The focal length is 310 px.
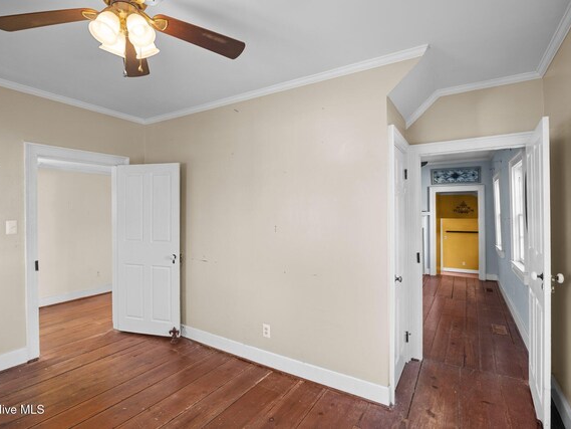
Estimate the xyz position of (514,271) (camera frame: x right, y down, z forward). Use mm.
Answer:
(2961, 742, 4126)

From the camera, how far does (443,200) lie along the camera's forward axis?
8.02m

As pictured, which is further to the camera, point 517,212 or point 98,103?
point 517,212

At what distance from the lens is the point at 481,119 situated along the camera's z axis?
2.68m

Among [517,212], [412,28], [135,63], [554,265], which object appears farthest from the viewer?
[517,212]

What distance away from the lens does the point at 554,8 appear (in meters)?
1.76

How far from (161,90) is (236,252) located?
5.59ft

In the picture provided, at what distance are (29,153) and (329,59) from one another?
283 cm

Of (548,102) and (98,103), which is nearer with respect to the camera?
(548,102)

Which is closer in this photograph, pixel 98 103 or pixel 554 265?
pixel 554 265

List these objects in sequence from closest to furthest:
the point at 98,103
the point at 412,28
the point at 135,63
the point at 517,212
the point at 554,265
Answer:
the point at 135,63 < the point at 412,28 < the point at 554,265 < the point at 98,103 < the point at 517,212

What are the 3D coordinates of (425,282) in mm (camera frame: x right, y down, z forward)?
(2848, 1388, 6400)

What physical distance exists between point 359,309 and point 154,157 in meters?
2.96

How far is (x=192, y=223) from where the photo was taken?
11.2 ft

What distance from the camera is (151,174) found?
136 inches

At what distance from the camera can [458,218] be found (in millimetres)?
7736

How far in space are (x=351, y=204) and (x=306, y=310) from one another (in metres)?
0.99

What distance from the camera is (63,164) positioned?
445 centimetres

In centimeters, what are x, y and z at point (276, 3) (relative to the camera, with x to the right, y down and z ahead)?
(-5, -114, 168)

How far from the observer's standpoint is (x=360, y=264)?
243 centimetres

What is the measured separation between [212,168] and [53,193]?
3143 millimetres

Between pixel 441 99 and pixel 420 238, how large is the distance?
1.28m

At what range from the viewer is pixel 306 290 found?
267 centimetres
